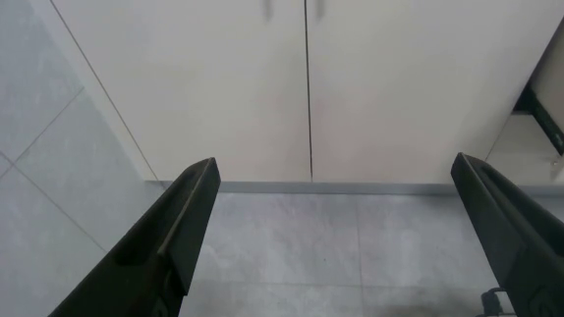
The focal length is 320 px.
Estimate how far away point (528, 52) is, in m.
0.564
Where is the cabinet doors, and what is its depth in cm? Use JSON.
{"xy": [394, 79], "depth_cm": 61.1}
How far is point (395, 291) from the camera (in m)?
0.782
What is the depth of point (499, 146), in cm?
74.2
